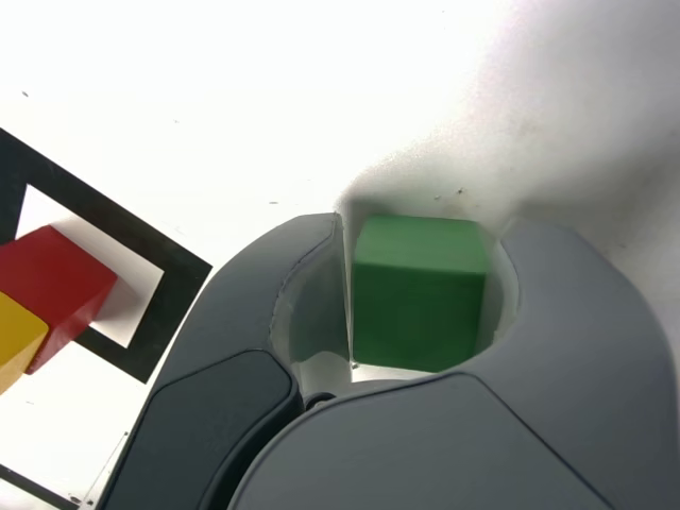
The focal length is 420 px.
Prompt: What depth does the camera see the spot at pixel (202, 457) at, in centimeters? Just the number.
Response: 6.0

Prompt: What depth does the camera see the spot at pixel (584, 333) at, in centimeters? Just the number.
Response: 6.8

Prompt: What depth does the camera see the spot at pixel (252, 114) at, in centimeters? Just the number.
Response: 14.9

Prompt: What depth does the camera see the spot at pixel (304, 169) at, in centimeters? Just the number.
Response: 15.5

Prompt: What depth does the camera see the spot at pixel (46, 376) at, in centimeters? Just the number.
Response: 24.5

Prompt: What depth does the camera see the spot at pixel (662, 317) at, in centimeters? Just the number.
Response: 15.4

